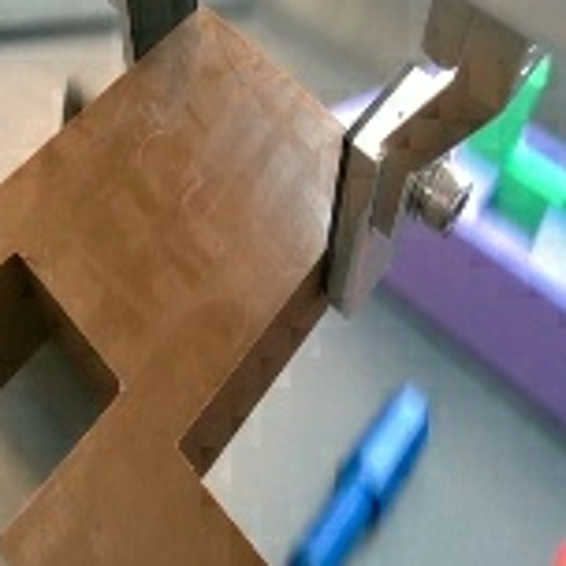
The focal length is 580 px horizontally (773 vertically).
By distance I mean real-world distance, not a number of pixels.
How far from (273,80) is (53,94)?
28.3cm

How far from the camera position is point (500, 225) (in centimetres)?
41.6

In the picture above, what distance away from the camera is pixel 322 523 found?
212 millimetres

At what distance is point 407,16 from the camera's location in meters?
0.625

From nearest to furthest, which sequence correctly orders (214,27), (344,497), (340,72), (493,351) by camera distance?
(214,27), (344,497), (493,351), (340,72)

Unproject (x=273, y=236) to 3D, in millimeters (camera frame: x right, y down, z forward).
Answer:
(-2, -8, 132)

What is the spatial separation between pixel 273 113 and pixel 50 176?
5.7cm

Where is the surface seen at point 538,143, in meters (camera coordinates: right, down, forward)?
(0.211, -0.087, 0.510)

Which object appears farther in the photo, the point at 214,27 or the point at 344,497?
the point at 344,497

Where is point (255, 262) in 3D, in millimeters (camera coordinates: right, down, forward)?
(-6, -3, 128)

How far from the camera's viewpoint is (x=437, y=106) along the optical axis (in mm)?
107

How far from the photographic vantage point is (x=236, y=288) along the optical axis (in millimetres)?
125

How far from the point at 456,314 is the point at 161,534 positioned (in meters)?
0.274

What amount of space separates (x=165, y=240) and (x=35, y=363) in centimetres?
13.2

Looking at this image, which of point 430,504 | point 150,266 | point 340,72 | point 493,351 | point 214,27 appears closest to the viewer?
point 150,266

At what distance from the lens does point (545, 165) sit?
16.65 inches

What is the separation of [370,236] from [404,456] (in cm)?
14.0

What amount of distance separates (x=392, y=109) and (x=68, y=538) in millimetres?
85

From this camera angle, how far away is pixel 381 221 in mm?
124

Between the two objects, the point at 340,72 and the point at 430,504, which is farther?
the point at 340,72

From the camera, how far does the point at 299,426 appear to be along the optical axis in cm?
26.6

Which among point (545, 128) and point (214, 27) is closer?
point (214, 27)

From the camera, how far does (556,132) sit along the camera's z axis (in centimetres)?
58.2
